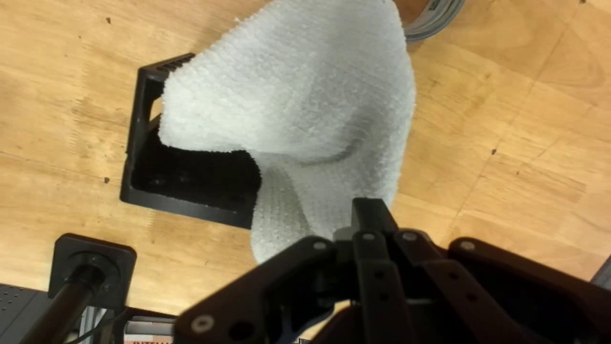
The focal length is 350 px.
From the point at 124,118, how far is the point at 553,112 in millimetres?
420

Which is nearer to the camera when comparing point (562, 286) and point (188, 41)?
point (562, 286)

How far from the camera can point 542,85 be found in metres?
0.346

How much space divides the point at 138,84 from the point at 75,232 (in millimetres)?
251

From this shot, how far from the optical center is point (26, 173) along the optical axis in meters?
0.325

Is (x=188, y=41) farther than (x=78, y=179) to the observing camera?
No

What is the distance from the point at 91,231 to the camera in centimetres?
35.5

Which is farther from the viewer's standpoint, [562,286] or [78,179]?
[78,179]

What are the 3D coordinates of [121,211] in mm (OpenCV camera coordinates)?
(-185, 37, 350)

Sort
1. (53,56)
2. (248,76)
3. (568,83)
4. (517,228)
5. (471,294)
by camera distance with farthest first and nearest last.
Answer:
(517,228) > (568,83) > (53,56) > (248,76) > (471,294)

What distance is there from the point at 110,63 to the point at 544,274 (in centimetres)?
32.9

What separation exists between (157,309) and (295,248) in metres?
0.352

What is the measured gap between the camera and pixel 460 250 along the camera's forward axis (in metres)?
0.119

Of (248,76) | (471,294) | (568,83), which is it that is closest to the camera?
(471,294)

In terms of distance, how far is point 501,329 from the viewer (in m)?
0.075

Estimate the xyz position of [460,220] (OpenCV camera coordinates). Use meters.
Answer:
(0.175, 0.052, 0.399)

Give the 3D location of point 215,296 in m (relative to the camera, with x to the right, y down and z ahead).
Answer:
(-0.025, 0.033, 0.095)

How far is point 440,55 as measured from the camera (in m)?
0.323

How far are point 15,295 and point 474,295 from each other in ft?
4.154

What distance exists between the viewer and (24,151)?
1.041 feet

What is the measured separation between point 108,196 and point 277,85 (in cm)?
26.2

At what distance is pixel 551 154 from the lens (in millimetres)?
378

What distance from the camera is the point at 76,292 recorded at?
1.078 feet
